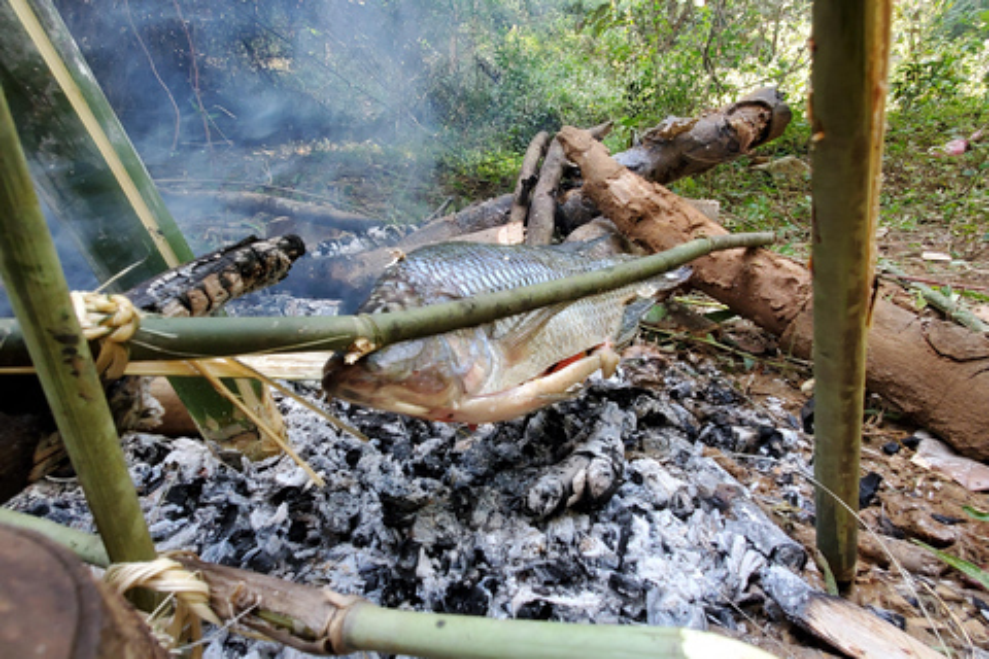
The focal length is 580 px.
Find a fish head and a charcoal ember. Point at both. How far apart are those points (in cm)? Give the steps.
Fish head: pixel (415, 375), depth ≈ 34.7 cm
Charcoal ember: pixel (584, 470), depth ≈ 45.8 cm
Gap across the image ≈ 14.4 cm
Depth gap = 45.8 − 34.7 = 11.1 cm
Distance = √(gap across the image² + depth gap²) = √(14.4² + 11.1²) = 18.2 cm
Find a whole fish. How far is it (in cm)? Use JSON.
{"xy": [497, 347], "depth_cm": 41.0}
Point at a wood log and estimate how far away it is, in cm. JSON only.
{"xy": [577, 204], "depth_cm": 94.6}
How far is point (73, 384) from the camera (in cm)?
21.4
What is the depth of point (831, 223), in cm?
29.1
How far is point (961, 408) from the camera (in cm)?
54.8
